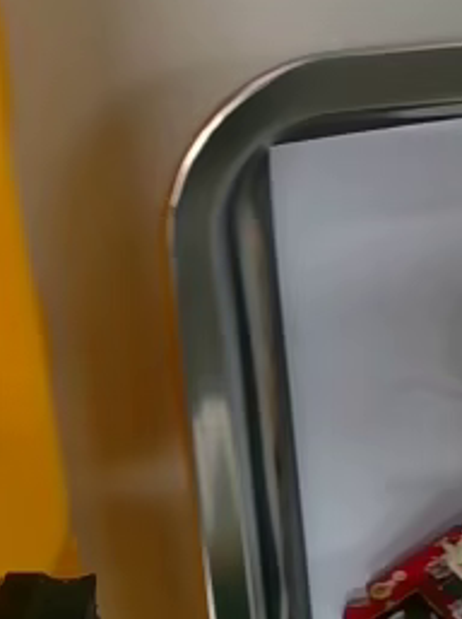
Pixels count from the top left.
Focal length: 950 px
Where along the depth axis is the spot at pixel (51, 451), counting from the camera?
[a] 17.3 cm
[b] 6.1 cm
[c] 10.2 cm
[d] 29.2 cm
a
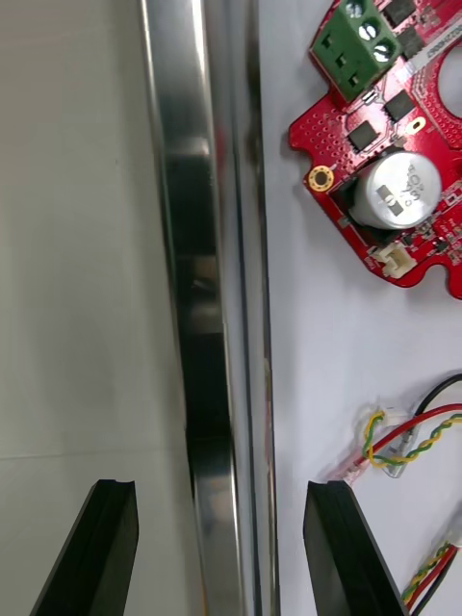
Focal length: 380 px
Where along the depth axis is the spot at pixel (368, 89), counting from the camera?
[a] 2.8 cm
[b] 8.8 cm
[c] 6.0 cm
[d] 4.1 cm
b
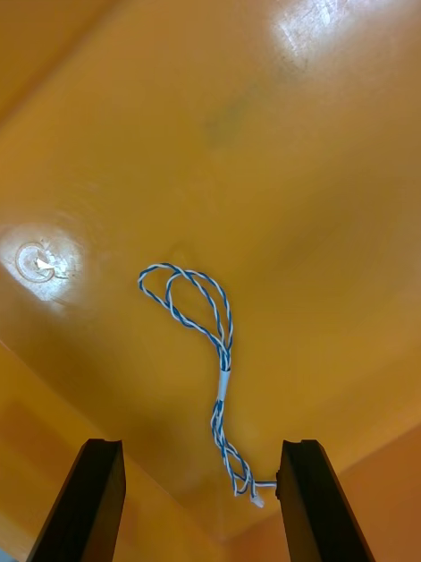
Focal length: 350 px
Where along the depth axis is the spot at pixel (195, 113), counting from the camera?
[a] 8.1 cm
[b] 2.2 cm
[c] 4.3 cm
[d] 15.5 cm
d
